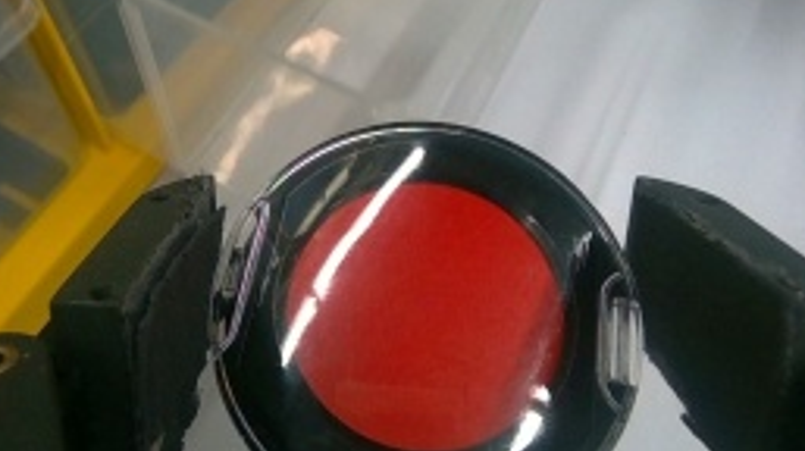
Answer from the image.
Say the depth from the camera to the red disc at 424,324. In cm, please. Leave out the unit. 8.4
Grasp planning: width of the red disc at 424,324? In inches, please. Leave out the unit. 1.3
